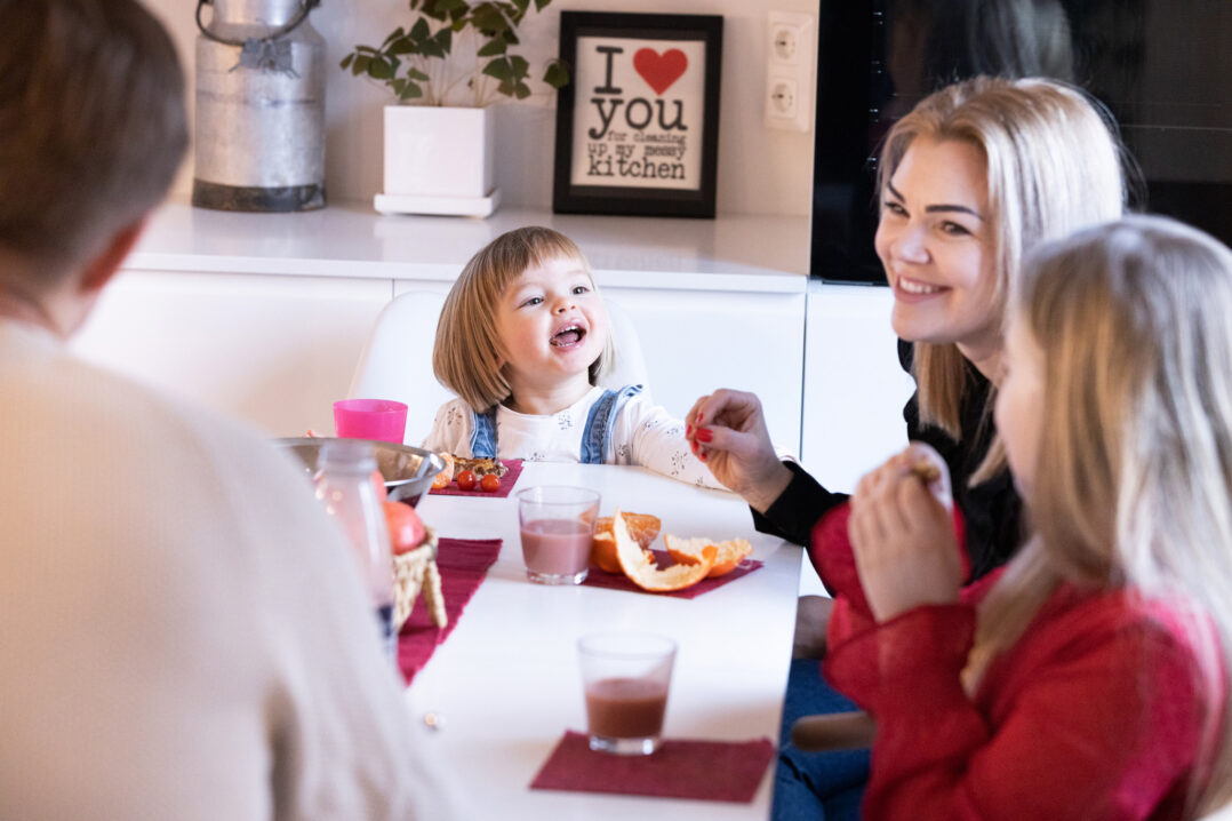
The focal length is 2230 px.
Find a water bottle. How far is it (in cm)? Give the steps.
Position in the image: (361, 524)
Edge pixels: (338, 440), (396, 660)
Apparent size = sqrt((396 - 338)^2 + (660 - 440)^2) = 228 px
Real size: about 16.9 cm
Distance = focal length * real size / apparent size = 2230 * 16.9 / 228 = 165.3 cm
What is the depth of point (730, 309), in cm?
303.3
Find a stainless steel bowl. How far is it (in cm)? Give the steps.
Position in the image: (390, 462)
Edge pixels: (273, 440), (433, 476)
Apparent size = sqrt((433 - 273)^2 + (476 - 440)^2) = 164 px
Real size: about 15.8 cm
Distance = focal length * real size / apparent size = 2230 * 15.8 / 164 = 214.8 cm
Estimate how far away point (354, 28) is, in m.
3.631
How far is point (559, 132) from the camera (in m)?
3.596
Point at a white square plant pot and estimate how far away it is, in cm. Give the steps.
Position in the image: (439, 161)
Edge pixels: (384, 149), (490, 173)
Apparent size = sqrt((490 - 384)^2 + (173 - 149)^2) = 109 px
Real size: about 16.7 cm
Distance = focal length * real size / apparent size = 2230 * 16.7 / 109 = 341.7 cm
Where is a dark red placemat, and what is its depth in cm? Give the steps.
Position in the image: (660, 770)
Edge pixels: (538, 772), (765, 770)
Apparent size = sqrt((765 - 538)^2 + (772 - 770)^2) = 227 px
Real size: about 16.0 cm
Distance = focal length * real size / apparent size = 2230 * 16.0 / 227 = 157.2 cm
